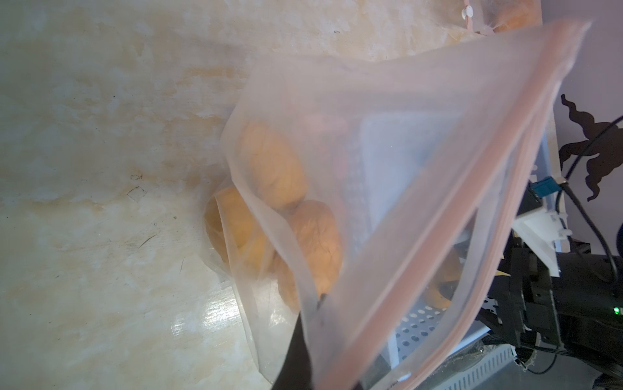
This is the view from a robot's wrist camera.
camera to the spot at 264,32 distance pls 26.7 cm.
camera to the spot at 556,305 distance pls 20.6 cm.
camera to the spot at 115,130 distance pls 20.7 cm.
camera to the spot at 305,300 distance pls 9.2 cm.
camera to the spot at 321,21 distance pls 29.7 cm.
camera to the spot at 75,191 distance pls 19.4 cm.
